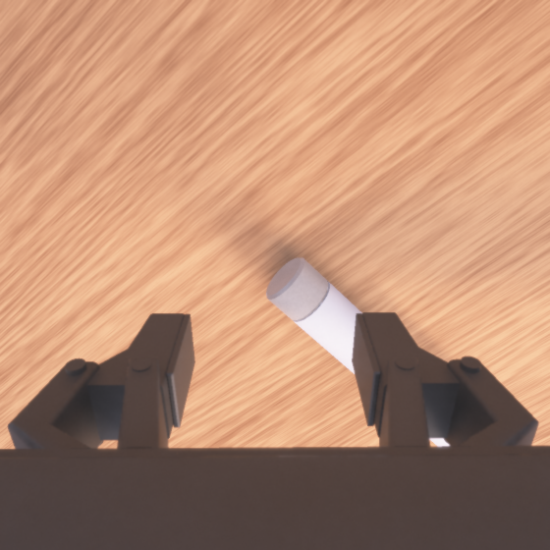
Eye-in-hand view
sensor-to-point 174,37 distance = 13.6 centimetres
camera-to-point 280,6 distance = 13.2 centimetres
estimated depth of point 194,51 = 13.7 centimetres
point 203,146 camera depth = 14.9 centimetres
Euclidean point 45,281–point 427,288 = 14.1 centimetres
point 65,264 to point 203,146 straight line = 6.7 centimetres
distance camera to point 427,288 = 17.1 centimetres
point 65,264 camera depth = 16.8 centimetres
